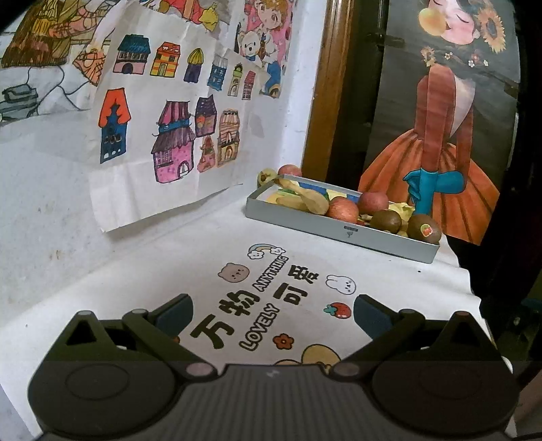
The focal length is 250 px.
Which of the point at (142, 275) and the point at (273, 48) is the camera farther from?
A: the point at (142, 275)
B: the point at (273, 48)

B: the point at (273, 48)

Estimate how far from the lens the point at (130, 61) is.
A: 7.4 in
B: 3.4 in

A: 7.4 in

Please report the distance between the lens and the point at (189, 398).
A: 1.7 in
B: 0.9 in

A: 1.7 in

